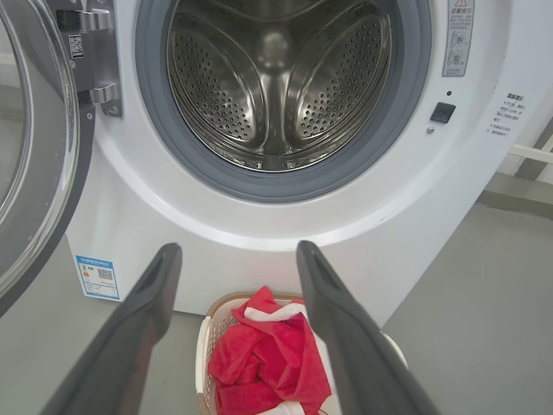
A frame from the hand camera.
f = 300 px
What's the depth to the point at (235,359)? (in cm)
41.8
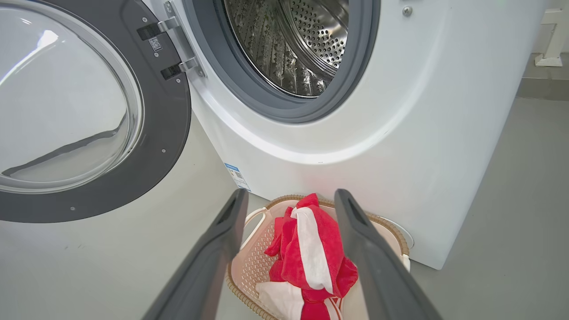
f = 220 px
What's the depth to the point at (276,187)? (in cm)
54.5
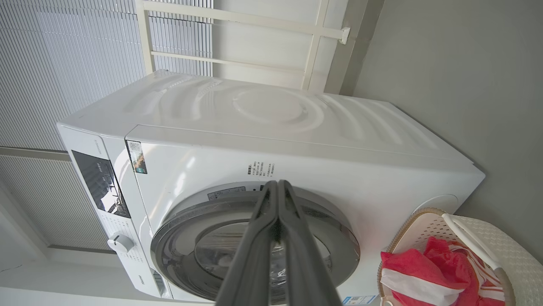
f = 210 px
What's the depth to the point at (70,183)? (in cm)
140.8
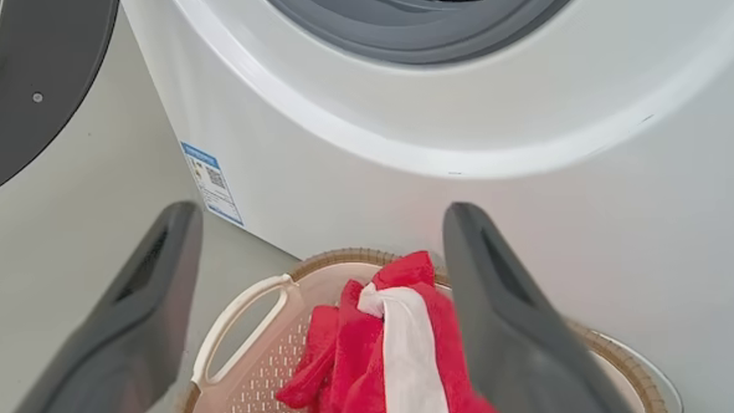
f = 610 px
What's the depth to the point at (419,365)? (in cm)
35.2
